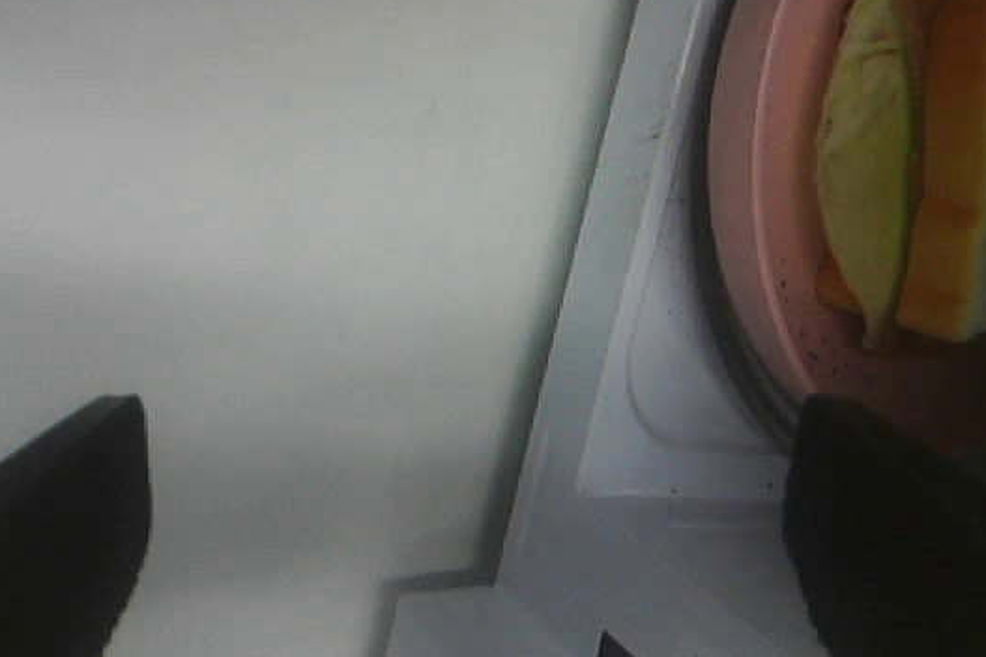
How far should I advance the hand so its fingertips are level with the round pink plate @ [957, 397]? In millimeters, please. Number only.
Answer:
162
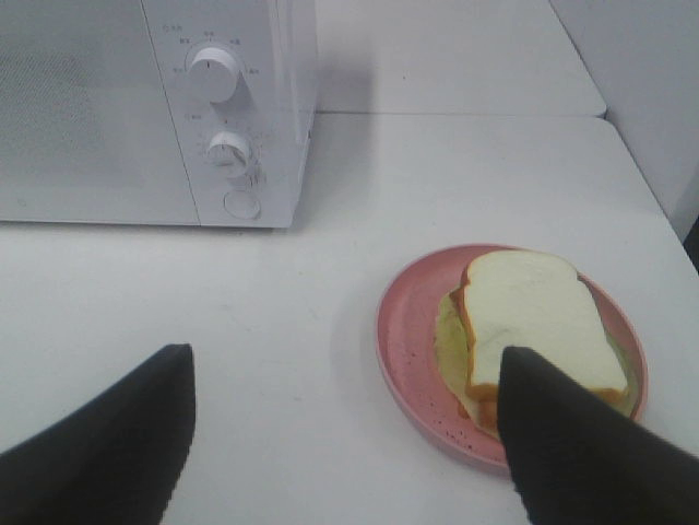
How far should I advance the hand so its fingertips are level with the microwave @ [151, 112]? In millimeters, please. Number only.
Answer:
375
